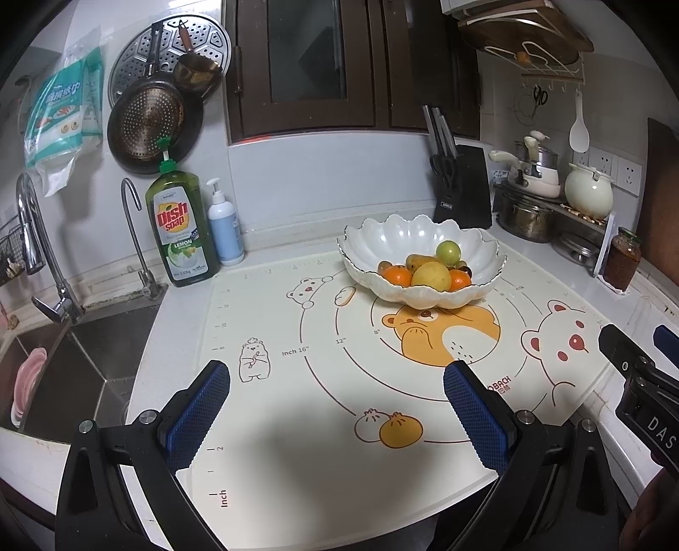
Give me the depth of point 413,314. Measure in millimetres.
367mm
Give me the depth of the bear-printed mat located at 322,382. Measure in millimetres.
278mm
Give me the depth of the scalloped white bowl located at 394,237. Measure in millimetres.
516mm
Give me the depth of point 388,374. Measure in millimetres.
280mm
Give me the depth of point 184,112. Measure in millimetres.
356mm
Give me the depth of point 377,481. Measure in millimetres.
177mm
